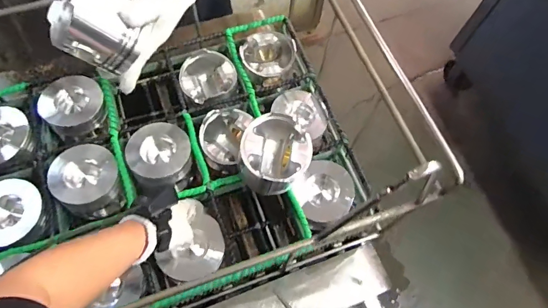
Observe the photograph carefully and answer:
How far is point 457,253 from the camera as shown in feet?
4.509

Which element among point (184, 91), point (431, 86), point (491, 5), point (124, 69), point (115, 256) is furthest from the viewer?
point (431, 86)

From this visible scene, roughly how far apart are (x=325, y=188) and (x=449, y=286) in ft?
2.971

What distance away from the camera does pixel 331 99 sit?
1.862 m

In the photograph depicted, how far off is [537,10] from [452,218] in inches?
29.33

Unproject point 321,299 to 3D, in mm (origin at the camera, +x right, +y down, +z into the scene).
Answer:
(82, 250, 648)

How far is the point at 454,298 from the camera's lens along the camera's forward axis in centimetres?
131.0

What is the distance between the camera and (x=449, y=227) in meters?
1.398

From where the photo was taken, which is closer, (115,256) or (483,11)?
(115,256)

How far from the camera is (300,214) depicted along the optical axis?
2.131ft

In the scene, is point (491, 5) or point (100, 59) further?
point (491, 5)

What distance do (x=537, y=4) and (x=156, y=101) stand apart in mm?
1198

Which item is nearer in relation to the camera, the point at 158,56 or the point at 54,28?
the point at 54,28

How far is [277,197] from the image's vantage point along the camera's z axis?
2.411 feet

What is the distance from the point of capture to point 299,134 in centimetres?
61.8

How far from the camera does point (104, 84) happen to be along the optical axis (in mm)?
715

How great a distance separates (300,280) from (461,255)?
0.952m

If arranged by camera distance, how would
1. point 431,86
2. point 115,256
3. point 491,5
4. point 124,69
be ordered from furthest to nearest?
point 431,86 > point 491,5 > point 124,69 > point 115,256

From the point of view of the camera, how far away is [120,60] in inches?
20.60

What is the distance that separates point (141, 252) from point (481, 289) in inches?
48.91

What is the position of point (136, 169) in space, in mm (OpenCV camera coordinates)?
(-274, 31, 758)

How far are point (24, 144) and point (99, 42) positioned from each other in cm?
30.5

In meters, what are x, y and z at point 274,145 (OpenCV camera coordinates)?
(0.001, -0.015, 0.640)
